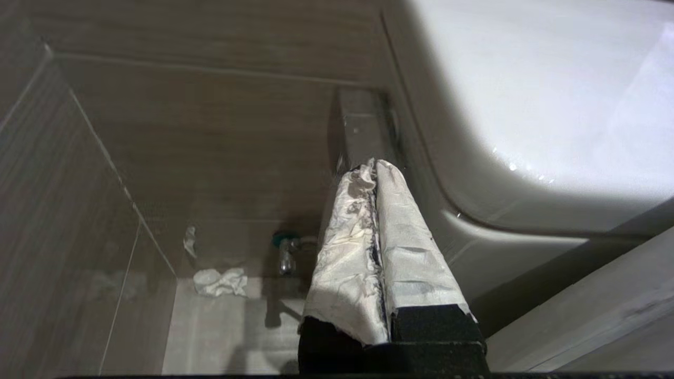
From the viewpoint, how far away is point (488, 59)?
0.15 meters

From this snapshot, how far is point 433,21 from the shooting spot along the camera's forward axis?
0.16m

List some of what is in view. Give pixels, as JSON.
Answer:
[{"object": "water valve", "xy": [285, 252]}]

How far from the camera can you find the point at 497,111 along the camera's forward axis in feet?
0.44

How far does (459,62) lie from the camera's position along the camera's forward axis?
0.15 meters
